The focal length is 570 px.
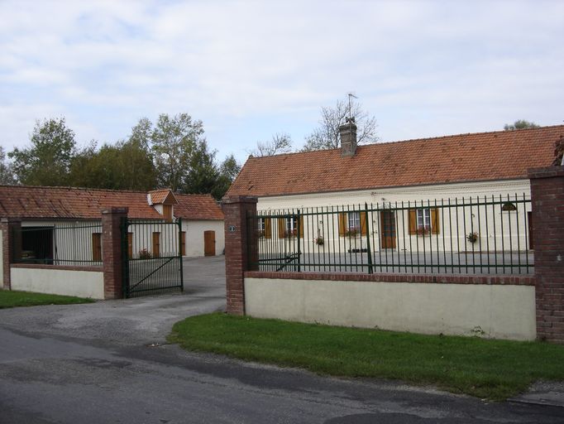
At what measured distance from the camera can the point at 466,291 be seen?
9.10 metres

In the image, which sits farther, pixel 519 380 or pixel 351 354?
pixel 351 354

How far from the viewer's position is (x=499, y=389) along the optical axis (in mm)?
6414

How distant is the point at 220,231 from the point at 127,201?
27.1 feet

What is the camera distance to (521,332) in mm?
8688

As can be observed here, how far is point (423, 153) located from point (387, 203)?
12.2ft

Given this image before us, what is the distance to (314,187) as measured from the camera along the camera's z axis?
31359mm

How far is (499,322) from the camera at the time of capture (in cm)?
884

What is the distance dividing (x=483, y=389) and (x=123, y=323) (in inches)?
305

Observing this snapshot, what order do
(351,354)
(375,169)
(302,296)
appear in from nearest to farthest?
1. (351,354)
2. (302,296)
3. (375,169)

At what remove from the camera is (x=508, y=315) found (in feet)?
28.8

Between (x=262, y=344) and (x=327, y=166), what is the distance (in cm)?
2404

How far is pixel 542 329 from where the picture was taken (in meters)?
8.47

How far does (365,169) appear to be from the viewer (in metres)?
30.8

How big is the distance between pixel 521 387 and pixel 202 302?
9350 millimetres

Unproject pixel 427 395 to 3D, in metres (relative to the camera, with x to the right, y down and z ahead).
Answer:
(1.64, 2.07, 6.45)

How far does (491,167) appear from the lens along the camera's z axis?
87.4 feet

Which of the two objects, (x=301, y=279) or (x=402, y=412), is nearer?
(x=402, y=412)

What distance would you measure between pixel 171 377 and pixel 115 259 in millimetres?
8696

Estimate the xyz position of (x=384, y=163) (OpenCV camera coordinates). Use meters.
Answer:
(5.47, -2.59, 30.55)

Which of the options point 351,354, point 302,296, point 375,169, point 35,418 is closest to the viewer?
point 35,418

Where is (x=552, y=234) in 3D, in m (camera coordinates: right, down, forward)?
(4.00, 0.34, 8.45)
